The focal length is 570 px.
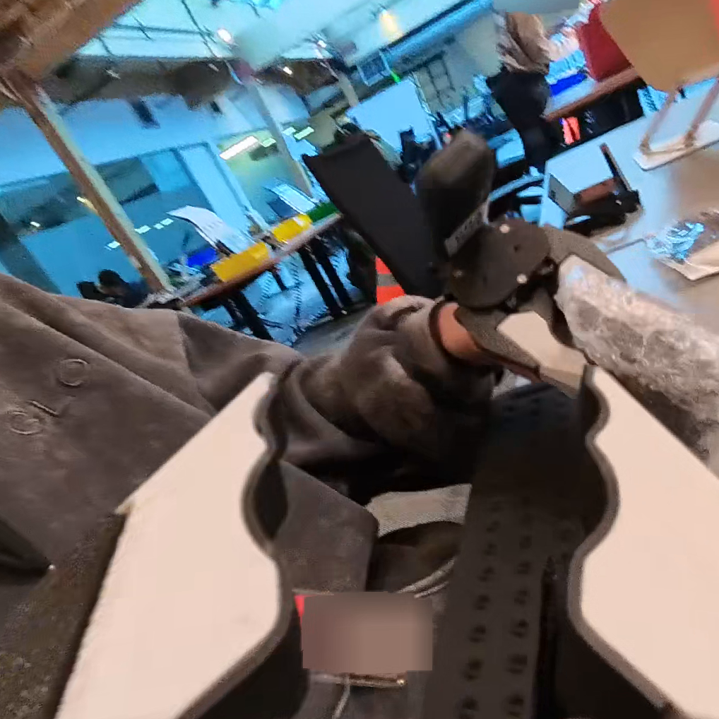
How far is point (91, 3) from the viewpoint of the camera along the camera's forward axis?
17.492ft

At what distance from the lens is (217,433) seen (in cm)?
11.2

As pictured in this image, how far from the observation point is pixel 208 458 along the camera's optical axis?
0.104 m

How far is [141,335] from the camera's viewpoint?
1.543ft

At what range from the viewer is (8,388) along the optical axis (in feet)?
1.189

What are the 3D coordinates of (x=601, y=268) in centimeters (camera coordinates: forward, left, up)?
(34.3, -15.1, 5.4)

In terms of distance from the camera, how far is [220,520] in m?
0.088

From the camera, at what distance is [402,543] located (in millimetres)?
450

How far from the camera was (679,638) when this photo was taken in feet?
0.199

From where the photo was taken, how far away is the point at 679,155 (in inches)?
42.23
